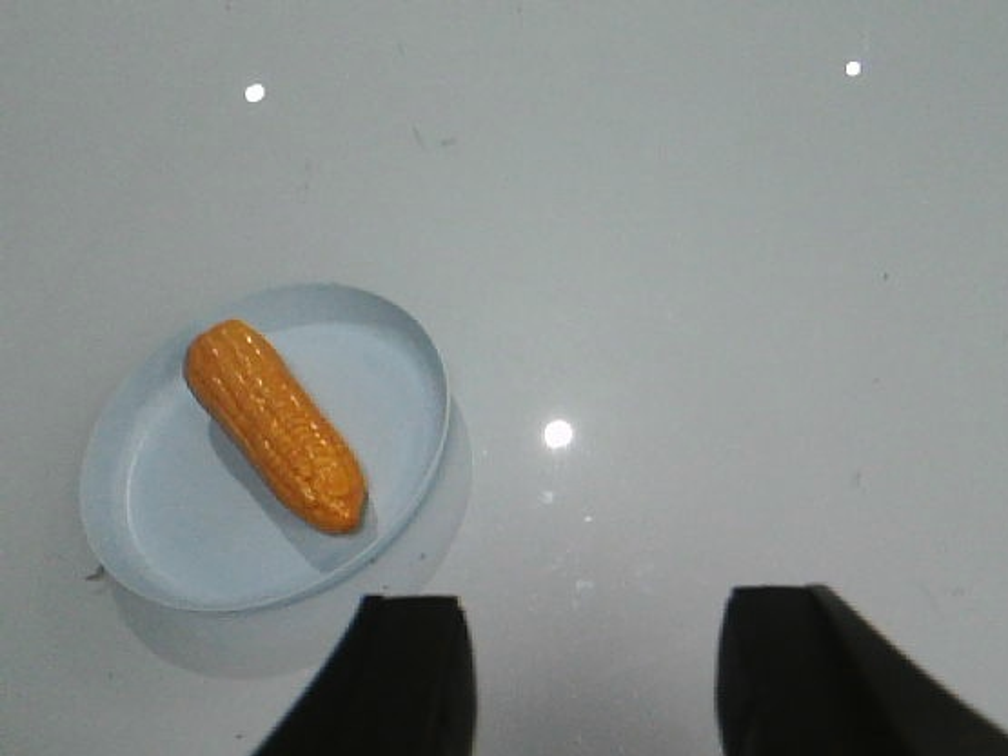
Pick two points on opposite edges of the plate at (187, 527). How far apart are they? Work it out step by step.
Real size ~ 18.3 cm
Edges: (89, 541), (441, 364)
Size in the image = sqrt((441 - 89)**2 + (541 - 364)**2) = 394 px
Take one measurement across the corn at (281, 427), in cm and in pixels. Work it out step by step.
Real size ~ 3.8 cm
Edges: (247, 455), (313, 402)
Size in the image = sqrt((313 - 247)**2 + (455 - 402)**2) = 85 px
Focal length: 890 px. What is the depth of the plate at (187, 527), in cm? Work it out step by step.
Depth = focal length * real size / size in the image = 890 * 18.3 / 394 = 41.3 cm
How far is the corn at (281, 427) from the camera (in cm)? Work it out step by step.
Depth = focal length * real size / size in the image = 890 * 3.8 / 85 = 39.8 cm
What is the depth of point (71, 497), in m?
0.458
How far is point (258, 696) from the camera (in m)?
0.385
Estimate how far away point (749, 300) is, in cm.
46.4
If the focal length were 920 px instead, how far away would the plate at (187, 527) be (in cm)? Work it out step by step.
Depth = focal length * real size / size in the image = 920 * 18.3 / 394 = 42.7 cm
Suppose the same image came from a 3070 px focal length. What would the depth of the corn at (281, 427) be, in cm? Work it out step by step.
Depth = focal length * real size / size in the image = 3070 * 3.8 / 85 = 137.2 cm
